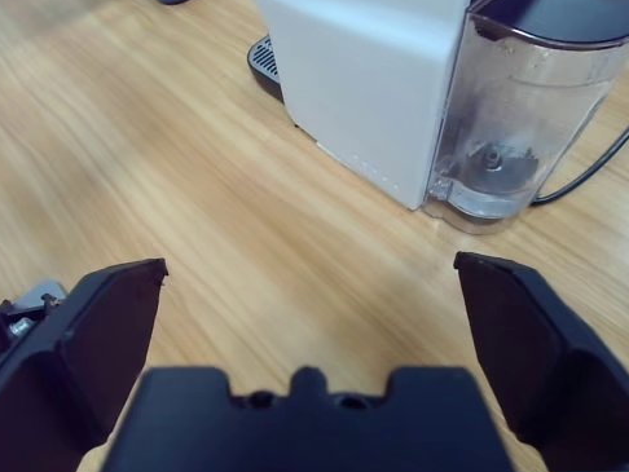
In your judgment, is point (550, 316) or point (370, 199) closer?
point (550, 316)

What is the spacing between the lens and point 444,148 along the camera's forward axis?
0.274 metres

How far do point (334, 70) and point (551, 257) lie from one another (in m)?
0.221

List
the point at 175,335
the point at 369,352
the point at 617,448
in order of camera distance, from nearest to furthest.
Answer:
the point at 617,448 → the point at 369,352 → the point at 175,335

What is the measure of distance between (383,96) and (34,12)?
0.630 meters

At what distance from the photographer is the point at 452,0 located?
0.655 ft

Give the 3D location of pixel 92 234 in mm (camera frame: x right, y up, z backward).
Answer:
(-215, 1, -371)

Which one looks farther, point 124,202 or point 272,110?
point 272,110

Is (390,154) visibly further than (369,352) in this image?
Yes

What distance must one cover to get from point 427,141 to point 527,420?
0.219m

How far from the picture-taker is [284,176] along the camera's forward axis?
1.246 feet

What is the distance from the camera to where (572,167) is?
1.132 ft

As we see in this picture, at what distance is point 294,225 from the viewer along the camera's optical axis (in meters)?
0.349

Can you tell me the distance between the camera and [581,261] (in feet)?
0.983

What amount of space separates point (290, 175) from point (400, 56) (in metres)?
0.164

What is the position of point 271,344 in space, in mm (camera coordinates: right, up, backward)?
(-34, -85, -293)

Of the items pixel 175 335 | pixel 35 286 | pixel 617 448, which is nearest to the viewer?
pixel 617 448

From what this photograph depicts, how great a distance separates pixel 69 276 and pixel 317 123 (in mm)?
269

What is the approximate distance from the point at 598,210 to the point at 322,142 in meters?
0.243

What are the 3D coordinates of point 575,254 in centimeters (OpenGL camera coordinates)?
(20.4, -1.4, -30.4)

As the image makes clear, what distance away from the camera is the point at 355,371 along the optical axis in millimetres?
274

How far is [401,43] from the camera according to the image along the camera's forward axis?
23.6 cm

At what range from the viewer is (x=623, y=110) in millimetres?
371
